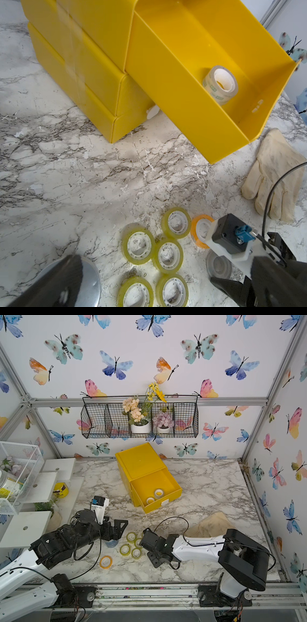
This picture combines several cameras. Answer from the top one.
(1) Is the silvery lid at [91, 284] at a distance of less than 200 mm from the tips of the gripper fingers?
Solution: Yes.
